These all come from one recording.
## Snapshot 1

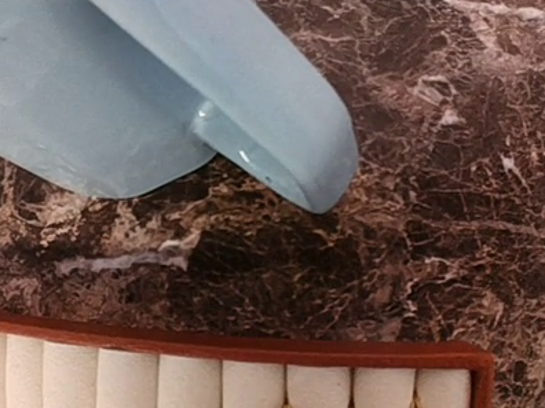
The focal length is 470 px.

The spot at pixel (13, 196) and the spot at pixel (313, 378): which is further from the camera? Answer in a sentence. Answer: Comparing the spot at pixel (313, 378) and the spot at pixel (13, 196), the more distant object is the spot at pixel (13, 196).
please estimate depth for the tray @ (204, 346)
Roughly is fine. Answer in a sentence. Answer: Looking through the camera, the tray @ (204, 346) is about 99 millimeters away.
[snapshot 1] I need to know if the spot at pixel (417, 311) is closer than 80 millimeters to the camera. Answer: No
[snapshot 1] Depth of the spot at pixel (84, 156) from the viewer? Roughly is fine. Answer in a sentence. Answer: The distance from the camera to the spot at pixel (84, 156) is 97 millimeters.
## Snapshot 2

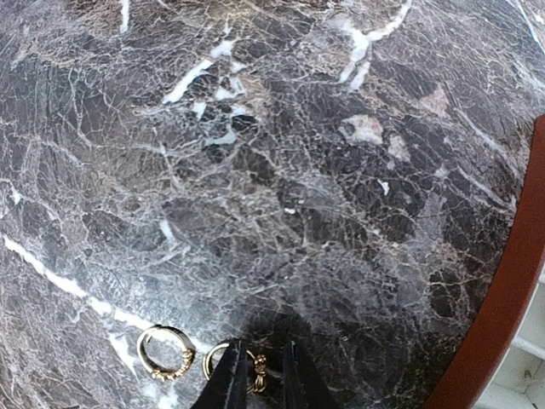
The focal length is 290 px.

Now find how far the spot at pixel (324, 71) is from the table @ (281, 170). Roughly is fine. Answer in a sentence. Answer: distance from the table @ (281, 170) to the spot at pixel (324, 71) is roughly 44 millimeters
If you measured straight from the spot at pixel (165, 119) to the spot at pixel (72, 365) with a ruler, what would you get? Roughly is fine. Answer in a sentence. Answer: The estimated distance from the spot at pixel (72, 365) to the spot at pixel (165, 119) is 121 millimeters.
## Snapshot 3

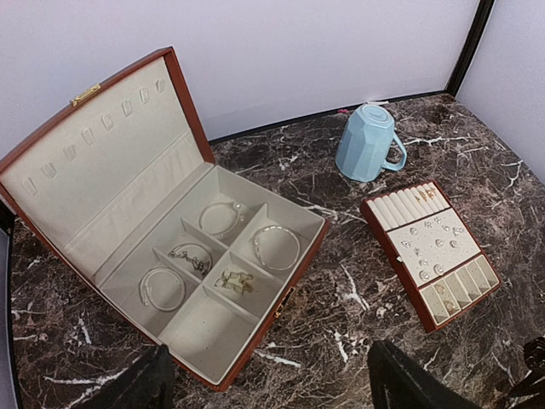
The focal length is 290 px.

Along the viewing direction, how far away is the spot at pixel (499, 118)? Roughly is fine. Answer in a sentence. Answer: The spot at pixel (499, 118) is at a depth of 636 millimeters.
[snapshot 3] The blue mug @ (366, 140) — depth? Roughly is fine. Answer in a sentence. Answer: The camera is separated from the blue mug @ (366, 140) by 406 millimeters.
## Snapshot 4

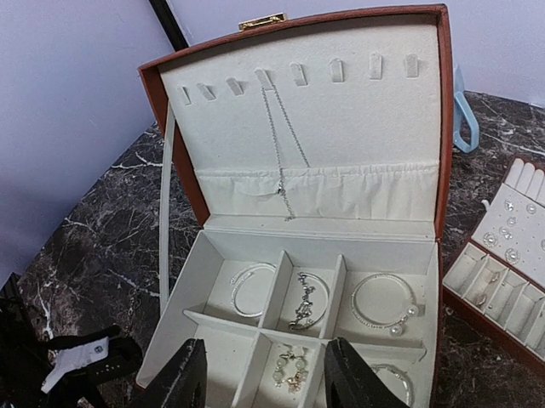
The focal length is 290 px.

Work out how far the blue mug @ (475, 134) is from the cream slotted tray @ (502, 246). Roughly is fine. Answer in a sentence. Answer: In the real scene, the blue mug @ (475, 134) and the cream slotted tray @ (502, 246) are separated by 142 millimeters, point to point.
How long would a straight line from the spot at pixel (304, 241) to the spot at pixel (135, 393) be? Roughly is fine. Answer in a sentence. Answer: From the spot at pixel (304, 241) to the spot at pixel (135, 393) it is 247 millimeters.
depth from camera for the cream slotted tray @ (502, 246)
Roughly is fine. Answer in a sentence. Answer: Relative to the camera, the cream slotted tray @ (502, 246) sits at a depth of 209 millimeters.
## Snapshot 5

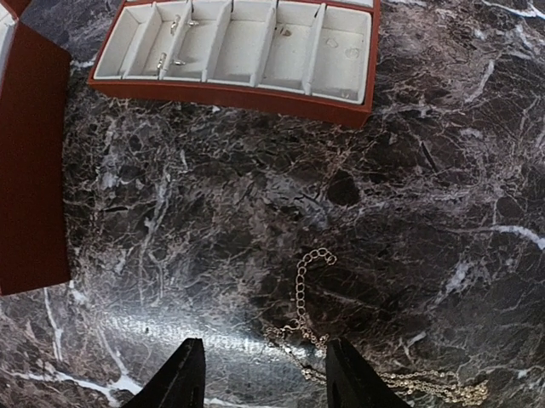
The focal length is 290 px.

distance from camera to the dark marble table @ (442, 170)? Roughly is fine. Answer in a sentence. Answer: The dark marble table @ (442, 170) is at a depth of 130 millimeters.
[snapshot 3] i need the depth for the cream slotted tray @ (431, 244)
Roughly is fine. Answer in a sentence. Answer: The cream slotted tray @ (431, 244) has a depth from the camera of 370 millimeters.
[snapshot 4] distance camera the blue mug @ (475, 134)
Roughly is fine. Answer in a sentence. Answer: The blue mug @ (475, 134) sits 278 millimeters from the camera.
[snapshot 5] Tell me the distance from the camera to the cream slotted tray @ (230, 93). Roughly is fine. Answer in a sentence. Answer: In camera coordinates, the cream slotted tray @ (230, 93) has a depth of 129 millimeters.
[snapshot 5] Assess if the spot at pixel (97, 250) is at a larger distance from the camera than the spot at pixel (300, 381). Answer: Yes
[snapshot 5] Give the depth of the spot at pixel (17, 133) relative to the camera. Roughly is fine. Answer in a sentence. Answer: The picture puts the spot at pixel (17, 133) at a depth of 130 millimeters.
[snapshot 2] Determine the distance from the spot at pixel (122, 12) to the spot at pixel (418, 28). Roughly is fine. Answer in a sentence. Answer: The straight-line distance between the spot at pixel (122, 12) and the spot at pixel (418, 28) is 149 millimeters.
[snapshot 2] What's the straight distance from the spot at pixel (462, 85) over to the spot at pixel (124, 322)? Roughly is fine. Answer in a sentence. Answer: The distance separating the spot at pixel (462, 85) and the spot at pixel (124, 322) is roughly 175 millimeters.
